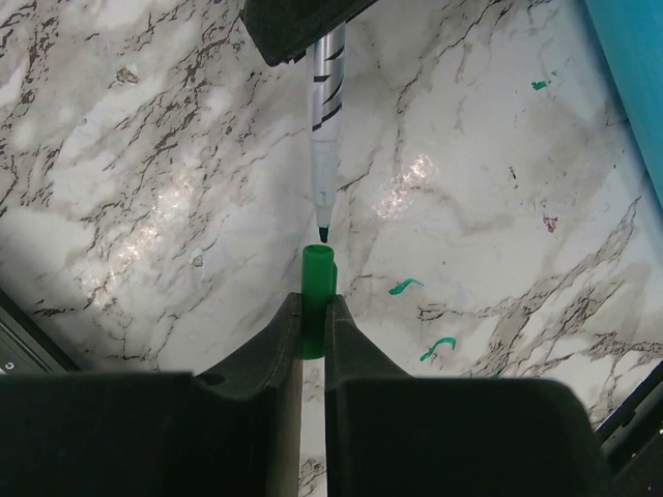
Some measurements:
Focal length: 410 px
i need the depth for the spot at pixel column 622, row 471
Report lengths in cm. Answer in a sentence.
The depth is 22.8 cm.
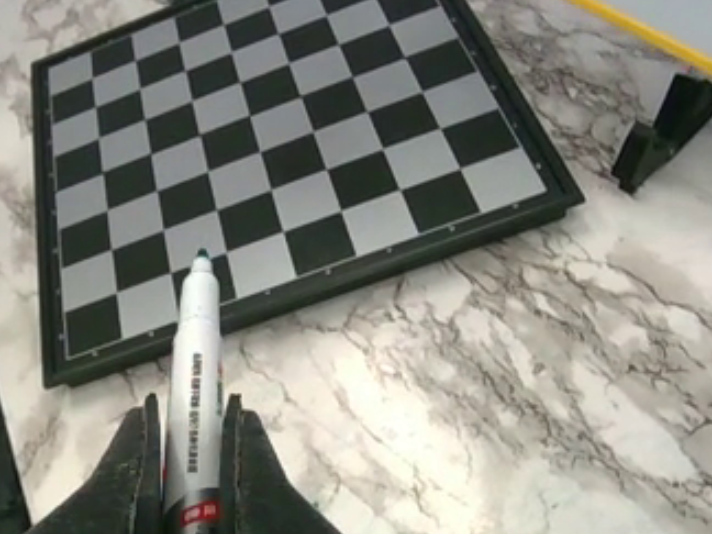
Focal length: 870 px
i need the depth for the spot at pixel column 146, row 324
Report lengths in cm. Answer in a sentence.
The depth is 49.1 cm.
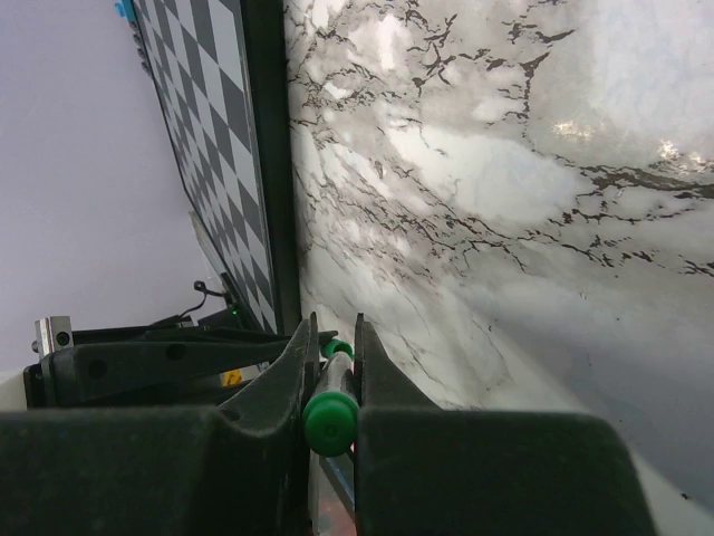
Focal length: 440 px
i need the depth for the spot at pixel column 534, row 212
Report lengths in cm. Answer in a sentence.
The depth is 11.2 cm.
